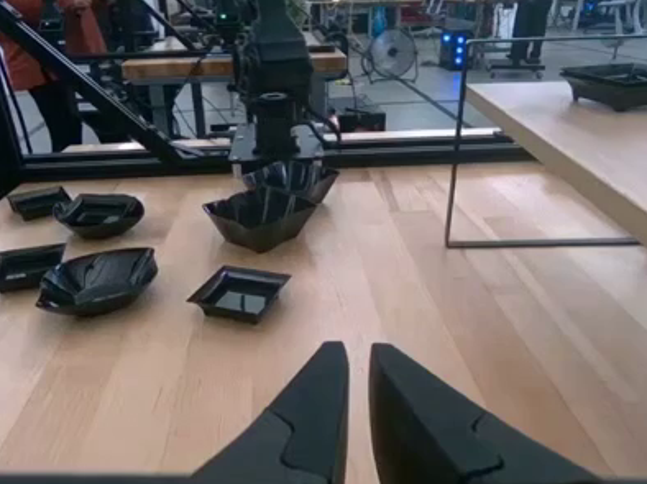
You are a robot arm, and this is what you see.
* **the glossy black wavy-edged mini plate at x=91, y=286 horizontal side vs hand:** Left.
* **fingertip-to-small glossy black square plate at x=237, y=296 distance:** 0.327 metres.
* **forward gap from the gripper tips along the gripper's pointing direction to the glossy black wavy-edged mini plate at x=91, y=286:** 0.302 metres.
